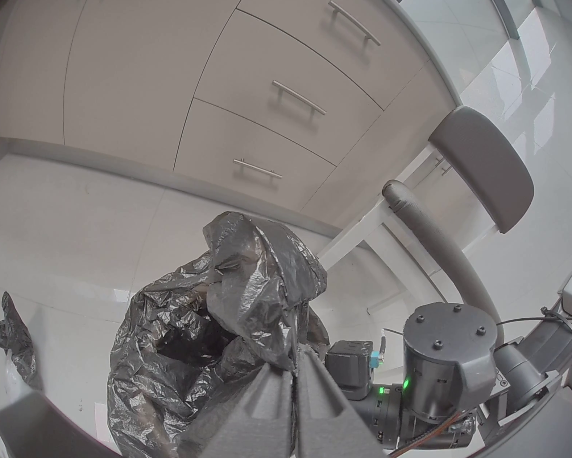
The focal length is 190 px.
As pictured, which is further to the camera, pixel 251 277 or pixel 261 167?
pixel 261 167

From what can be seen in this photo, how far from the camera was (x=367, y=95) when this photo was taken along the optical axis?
1.388ft

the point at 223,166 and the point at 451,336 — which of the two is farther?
the point at 223,166

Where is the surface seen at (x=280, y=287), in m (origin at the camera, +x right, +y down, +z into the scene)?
(-0.002, 0.021, 0.066)

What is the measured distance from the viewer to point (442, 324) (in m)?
0.078

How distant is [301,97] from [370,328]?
828 millimetres

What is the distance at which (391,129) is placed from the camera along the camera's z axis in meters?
0.502

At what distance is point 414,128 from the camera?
0.501 metres

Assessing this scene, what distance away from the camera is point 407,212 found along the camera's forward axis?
224 mm

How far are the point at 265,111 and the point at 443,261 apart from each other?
485 mm

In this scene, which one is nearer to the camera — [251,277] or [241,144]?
[251,277]

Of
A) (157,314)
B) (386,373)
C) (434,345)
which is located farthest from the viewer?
(386,373)

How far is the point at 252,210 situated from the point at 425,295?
63.0cm

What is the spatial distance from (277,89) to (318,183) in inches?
12.56

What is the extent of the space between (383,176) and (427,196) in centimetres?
31.2

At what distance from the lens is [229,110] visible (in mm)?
416

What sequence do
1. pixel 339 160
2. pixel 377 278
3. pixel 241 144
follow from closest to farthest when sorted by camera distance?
pixel 241 144 → pixel 339 160 → pixel 377 278

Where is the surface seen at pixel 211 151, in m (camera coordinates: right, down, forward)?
(-0.205, -0.216, 0.486)

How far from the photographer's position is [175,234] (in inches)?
19.70

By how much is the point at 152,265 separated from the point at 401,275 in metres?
0.543

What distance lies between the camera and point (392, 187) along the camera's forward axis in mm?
243

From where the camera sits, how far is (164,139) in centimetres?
42.7

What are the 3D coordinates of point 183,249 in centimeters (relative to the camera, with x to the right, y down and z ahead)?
(-28.6, 5.3, 48.3)
